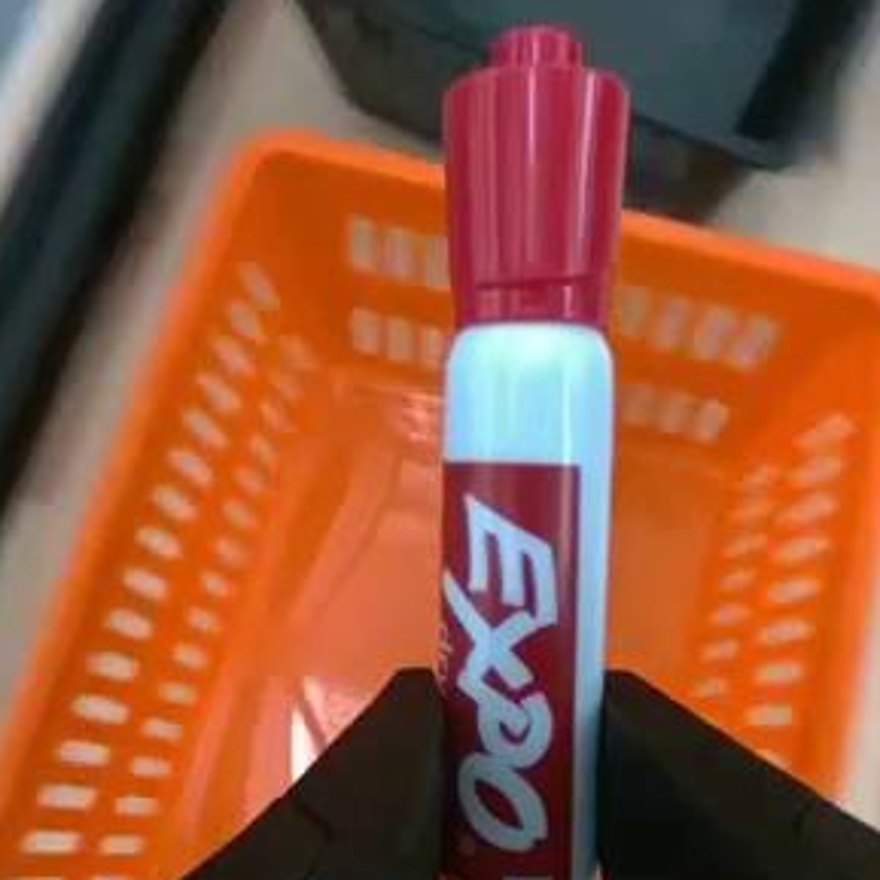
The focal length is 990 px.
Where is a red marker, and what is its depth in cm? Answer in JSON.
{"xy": [537, 111], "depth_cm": 8.8}
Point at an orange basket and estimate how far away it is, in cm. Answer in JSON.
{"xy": [248, 607], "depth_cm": 19.4}
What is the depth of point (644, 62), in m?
0.23
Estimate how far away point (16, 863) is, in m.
0.14
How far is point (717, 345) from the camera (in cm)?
17.0
